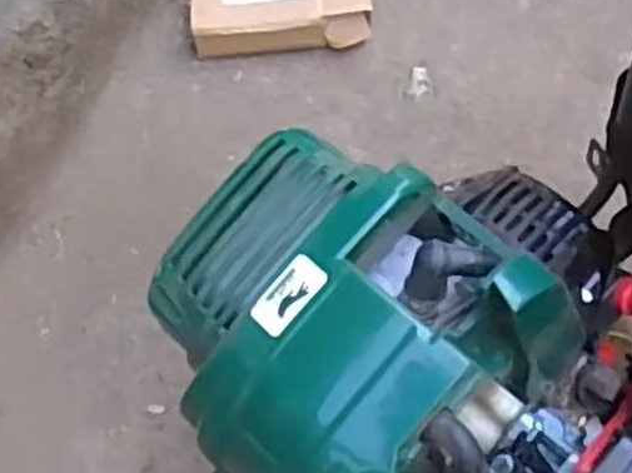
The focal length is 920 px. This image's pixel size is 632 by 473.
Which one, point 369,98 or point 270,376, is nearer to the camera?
point 270,376

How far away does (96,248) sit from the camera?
723 millimetres

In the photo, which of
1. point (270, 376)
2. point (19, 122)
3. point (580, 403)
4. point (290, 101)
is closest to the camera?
point (270, 376)

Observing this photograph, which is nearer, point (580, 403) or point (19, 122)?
point (580, 403)

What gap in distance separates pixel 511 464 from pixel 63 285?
44.0 centimetres

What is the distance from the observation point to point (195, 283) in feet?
1.27

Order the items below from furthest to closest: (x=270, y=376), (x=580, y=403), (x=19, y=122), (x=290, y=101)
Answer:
(x=290, y=101)
(x=19, y=122)
(x=580, y=403)
(x=270, y=376)

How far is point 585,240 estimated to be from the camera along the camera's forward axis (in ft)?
1.50

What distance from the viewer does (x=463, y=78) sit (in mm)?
797

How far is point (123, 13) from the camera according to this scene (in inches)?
30.91

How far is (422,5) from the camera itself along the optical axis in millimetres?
841

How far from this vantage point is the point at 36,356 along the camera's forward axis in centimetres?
67.3

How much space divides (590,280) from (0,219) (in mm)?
453

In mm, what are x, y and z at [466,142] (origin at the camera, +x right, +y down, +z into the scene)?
(126, -79, 764)

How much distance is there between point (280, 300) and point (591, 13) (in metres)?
0.58

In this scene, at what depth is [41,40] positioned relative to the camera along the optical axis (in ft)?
2.30

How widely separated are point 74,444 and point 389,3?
0.47 meters

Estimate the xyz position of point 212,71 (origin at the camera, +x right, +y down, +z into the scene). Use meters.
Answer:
(-0.091, -0.145, 0.804)

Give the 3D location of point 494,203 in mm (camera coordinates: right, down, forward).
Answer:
(90, -17, 461)

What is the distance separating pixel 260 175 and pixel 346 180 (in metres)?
0.04

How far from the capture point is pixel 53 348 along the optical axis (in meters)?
0.68

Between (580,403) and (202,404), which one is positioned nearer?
(202,404)

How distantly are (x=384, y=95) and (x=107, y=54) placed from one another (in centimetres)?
24.1
